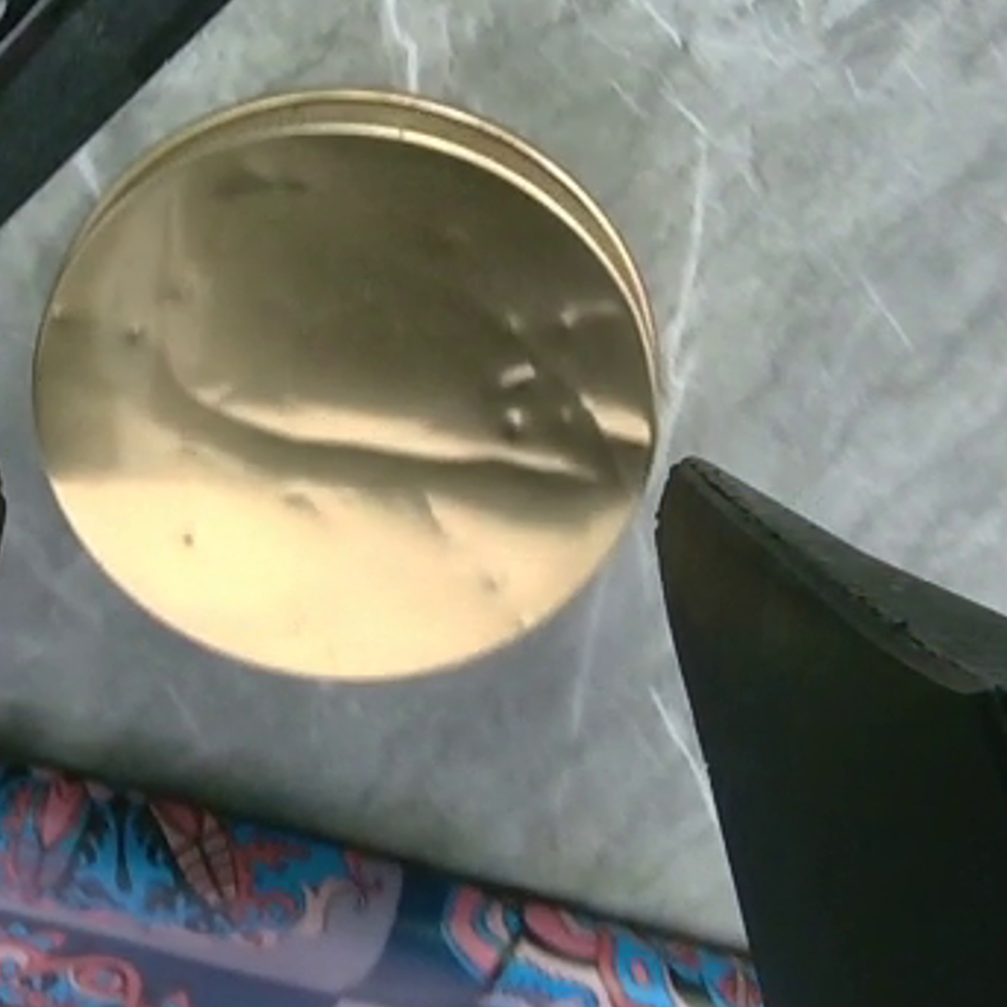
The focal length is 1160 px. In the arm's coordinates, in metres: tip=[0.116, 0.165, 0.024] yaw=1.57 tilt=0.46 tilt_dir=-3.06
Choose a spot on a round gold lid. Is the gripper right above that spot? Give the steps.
Round gold lid: pixel (344, 377)
Spot straight below the gripper: (319, 485)
Gap right in the image: about 0.003 m
Gap up in the image: about 0.017 m
Image right, in the arm's axes = (cos(yaw), sin(yaw)) = (cos(1.57), sin(1.57)) = (0.001, 1.000)
Image up, in the arm's axes = (-sin(yaw), cos(yaw)) = (-1.000, 0.001)
Move = gap right * image right + gap up * image up = 0.003 * (0.001, 1.000) + 0.017 * (-1.000, 0.001) = (-0.017, 0.003) m
Target = tip + move = (0.116, 0.165) + (-0.017, 0.003) = (0.099, 0.168) m
Length of the move = sqrt((-0.017)^2 + 0.003^2) = 0.017 m
Lined up (within 0.02 m)? 0.017 < 0.02, so yes
